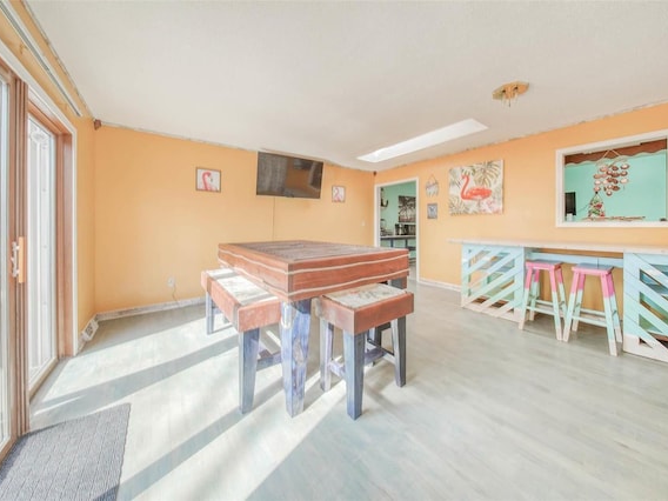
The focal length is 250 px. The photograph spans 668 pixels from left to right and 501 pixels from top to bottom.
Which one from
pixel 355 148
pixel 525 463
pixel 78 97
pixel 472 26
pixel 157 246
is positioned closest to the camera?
pixel 525 463

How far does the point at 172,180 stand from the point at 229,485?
3.44m

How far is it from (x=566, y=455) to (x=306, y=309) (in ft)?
4.75

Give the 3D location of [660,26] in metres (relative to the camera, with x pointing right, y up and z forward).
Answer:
(2.01, 1.39, 1.68)

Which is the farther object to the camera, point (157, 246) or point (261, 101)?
point (157, 246)

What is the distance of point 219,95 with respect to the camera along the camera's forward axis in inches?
92.8

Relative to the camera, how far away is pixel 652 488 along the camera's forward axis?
3.74 feet

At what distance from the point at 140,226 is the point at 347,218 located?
3643mm

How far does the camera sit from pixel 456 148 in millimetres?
4131

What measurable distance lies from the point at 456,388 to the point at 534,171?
320cm

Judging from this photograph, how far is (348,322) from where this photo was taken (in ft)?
4.64

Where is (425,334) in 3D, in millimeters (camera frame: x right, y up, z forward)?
(931, -872, 2684)

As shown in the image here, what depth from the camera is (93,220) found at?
2.79m

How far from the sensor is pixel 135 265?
3122mm

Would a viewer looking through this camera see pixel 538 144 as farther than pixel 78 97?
Yes

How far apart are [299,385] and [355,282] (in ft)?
2.27

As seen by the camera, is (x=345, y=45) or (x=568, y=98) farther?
(x=568, y=98)

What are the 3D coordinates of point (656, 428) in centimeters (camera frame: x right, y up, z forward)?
(176, -97, 148)

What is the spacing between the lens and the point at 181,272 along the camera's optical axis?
3.46 m

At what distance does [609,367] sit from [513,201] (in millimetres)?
2321

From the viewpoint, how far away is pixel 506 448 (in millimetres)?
1313

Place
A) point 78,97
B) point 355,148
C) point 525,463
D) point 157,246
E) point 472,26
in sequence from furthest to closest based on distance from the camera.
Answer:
point 355,148
point 157,246
point 78,97
point 472,26
point 525,463

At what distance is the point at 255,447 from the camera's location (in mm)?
1268
